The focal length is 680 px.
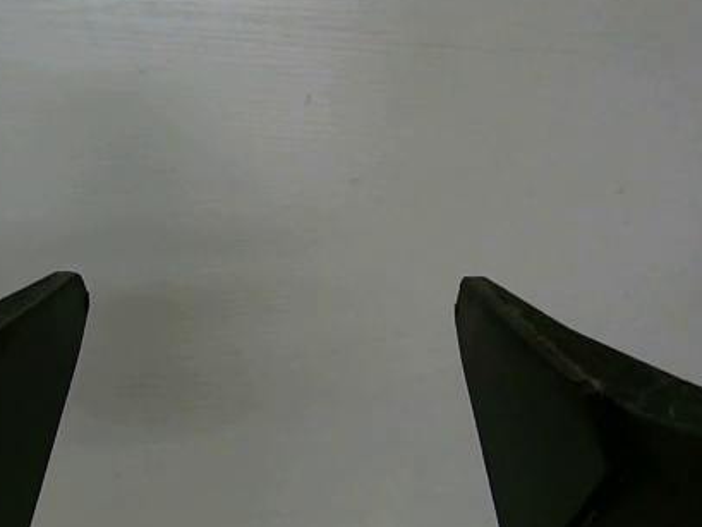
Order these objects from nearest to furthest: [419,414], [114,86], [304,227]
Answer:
1. [114,86]
2. [304,227]
3. [419,414]

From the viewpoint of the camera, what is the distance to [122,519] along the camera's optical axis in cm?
40.2

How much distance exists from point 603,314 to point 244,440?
0.249 meters

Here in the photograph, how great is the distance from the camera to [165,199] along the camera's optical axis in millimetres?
357

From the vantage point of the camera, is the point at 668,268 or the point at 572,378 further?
the point at 668,268

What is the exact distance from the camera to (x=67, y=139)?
333mm

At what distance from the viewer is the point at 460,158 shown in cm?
40.3

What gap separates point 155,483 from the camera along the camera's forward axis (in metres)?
0.402

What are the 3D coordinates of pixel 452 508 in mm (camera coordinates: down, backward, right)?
(165, -473, 67)

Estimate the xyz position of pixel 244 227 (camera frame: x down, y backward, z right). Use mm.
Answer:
(-20, -375, -60)

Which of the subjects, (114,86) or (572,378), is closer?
(572,378)

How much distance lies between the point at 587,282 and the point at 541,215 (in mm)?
60

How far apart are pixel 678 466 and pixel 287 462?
1.240ft

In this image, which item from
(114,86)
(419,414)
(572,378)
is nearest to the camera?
(572,378)

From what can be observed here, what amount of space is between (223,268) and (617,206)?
0.835 ft

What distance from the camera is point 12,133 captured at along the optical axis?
324mm

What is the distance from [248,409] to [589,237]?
9.50 inches

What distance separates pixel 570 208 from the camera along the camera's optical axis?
43.6cm

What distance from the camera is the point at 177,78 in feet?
1.119

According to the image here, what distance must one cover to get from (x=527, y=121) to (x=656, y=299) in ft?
0.533

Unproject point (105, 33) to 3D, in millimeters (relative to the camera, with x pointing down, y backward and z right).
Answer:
(-116, -324, -124)

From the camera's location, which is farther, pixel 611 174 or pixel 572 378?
pixel 611 174

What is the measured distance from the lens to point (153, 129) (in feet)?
1.131
